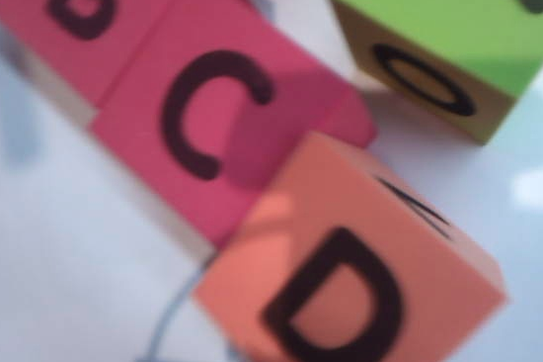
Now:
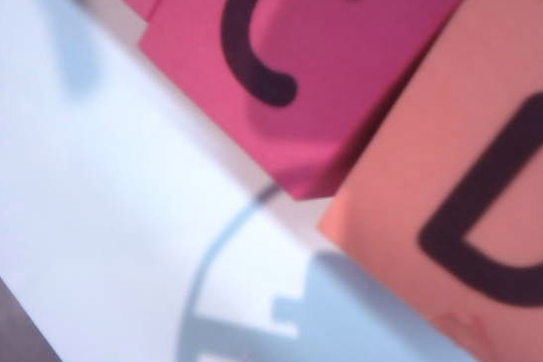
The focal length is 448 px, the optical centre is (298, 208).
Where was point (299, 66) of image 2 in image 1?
[222, 150]
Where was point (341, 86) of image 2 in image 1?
[254, 167]
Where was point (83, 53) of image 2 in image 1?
[29, 122]
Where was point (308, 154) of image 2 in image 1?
[229, 218]
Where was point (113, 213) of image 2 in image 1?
[51, 268]
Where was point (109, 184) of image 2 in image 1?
[48, 241]
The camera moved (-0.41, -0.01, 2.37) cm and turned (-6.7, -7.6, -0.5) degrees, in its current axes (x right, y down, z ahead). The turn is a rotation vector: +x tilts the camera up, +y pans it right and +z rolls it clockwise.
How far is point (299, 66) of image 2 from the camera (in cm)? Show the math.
Same point in image 1: (222, 150)
Lens distortion: small
With the camera's turn undone = (222, 150) rotated by (6.7, 7.6, 0.5) degrees = (282, 96)
Parallax in y = 96 - 66 = 30 px
Pixels from centre = 96 - 208 = -112 px
Depth = (focal length × move down - pixels from centre × move ahead) / parallax = (448 × (-0.01) - (-112) × 2.37) / 30 = (-4.48 - (-265.44)) / 30 = 260.96 / 30 = 8.7 cm
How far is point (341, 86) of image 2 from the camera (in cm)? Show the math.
Same point in image 1: (254, 167)
Lens distortion: small
With the camera's turn undone = (254, 167) rotated by (6.7, 7.6, 0.5) degrees = (314, 113)
Parallax in x = 314 - 341 = -27 px
Pixels from centre = 314 - 298 = 16 px
Depth = (focal length × move right - pixels from centre × move ahead) / parallax = (448 × (-0.41) - 16 × 2.37) / (-27) = (-183.68 - 37.92) / (-27) = -221.6 / (-27) = 8.2 cm
